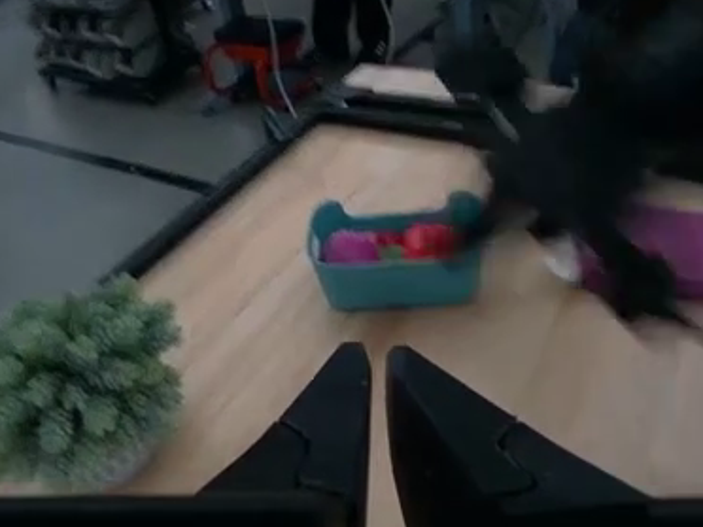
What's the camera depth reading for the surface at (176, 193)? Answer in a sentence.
The depth is 7.7 ft.
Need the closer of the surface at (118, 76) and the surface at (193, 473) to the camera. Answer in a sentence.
The surface at (193, 473) is in front.
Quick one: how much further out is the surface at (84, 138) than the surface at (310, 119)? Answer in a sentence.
Depth difference is 6.6 ft.
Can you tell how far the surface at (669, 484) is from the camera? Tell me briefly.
Depth: 1.3 ft.
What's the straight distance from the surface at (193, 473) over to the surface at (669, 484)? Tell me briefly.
About 1.0 ft.
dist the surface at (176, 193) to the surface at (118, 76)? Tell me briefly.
Straight line: 3.6 ft.
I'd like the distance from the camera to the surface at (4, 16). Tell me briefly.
Estimated at 15.1 ft.
